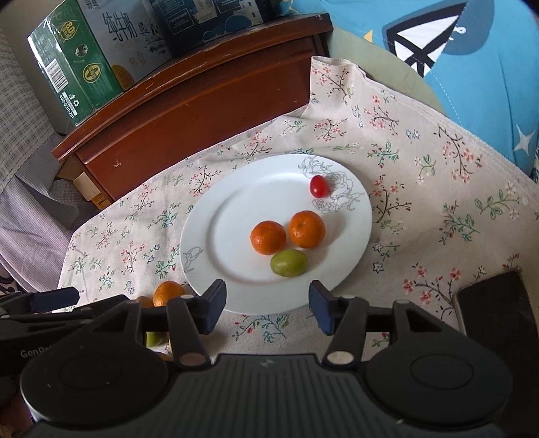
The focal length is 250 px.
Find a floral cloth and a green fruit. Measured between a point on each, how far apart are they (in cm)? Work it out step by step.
Floral cloth: at (455, 212), depth ≈ 18.6 cm
Green fruit: at (289, 262), depth ≈ 20.5 cm
Gap across the image ≈ 16.4 cm
Depth gap = 20.5 − 18.6 = 1.9 cm
Total distance = √(gap across the image² + depth gap²) = √(16.4² + 1.9²) = 16.5 cm
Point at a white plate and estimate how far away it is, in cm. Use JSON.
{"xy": [268, 189], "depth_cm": 30.0}
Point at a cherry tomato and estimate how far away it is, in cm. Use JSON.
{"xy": [319, 187], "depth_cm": 25.6}
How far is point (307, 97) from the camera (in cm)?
36.7
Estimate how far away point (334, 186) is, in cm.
26.2
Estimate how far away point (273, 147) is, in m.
0.361
